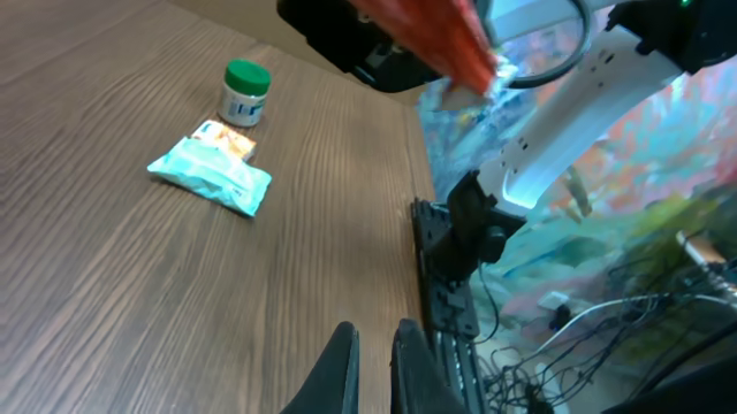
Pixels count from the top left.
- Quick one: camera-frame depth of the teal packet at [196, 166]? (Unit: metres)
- I'd estimate 0.46 metres.
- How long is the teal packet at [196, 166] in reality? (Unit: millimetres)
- It's 124 millimetres long.
